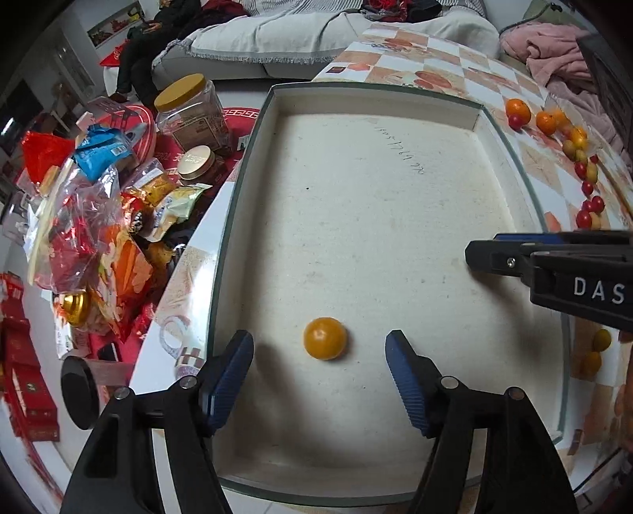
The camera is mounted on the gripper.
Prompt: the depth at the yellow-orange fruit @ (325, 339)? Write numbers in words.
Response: Eleven centimetres

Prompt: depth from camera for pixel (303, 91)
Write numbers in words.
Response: Eighteen centimetres

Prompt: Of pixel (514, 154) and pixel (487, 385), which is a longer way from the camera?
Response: Pixel (514, 154)

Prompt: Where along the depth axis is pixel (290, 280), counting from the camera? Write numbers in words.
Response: Fourteen centimetres

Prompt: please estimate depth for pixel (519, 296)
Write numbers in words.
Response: Thirteen centimetres

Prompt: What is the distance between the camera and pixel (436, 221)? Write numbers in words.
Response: Fifteen centimetres

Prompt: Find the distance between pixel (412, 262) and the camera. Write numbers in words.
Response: Fourteen centimetres

